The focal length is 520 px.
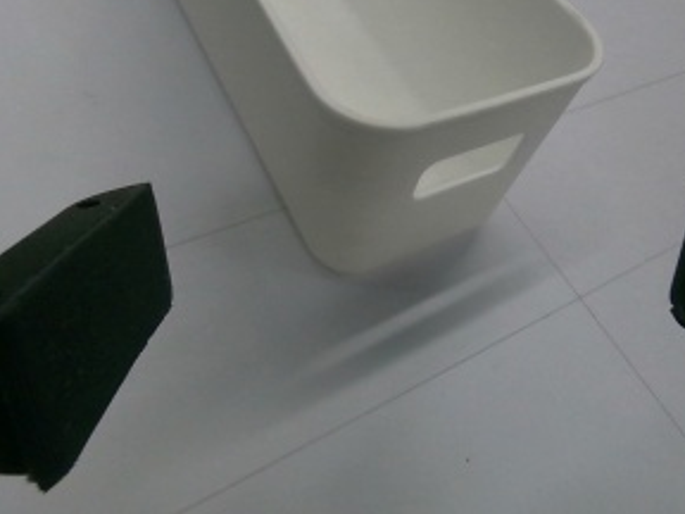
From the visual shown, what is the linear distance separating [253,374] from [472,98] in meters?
0.15

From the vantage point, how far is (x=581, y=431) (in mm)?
189

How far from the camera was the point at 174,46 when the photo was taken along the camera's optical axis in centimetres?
27.1

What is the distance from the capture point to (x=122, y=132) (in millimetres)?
240

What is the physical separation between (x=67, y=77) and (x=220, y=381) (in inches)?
6.65

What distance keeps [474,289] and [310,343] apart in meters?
0.07

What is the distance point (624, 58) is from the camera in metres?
0.31

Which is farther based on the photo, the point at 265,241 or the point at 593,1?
the point at 593,1

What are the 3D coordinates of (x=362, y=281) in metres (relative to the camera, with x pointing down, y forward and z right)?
(0.010, 0.214, 0.009)

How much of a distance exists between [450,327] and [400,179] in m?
0.08

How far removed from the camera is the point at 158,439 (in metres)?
0.18

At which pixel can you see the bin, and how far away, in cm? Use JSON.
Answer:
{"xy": [419, 93], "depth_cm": 25.8}

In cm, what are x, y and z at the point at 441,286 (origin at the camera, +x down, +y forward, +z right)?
(1.2, 21.5, 4.2)

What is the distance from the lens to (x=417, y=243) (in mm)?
211

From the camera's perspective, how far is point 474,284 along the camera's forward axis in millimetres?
217

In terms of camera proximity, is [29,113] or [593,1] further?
[593,1]

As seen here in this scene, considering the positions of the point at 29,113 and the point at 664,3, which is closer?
the point at 29,113

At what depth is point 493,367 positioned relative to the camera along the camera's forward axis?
0.653 feet
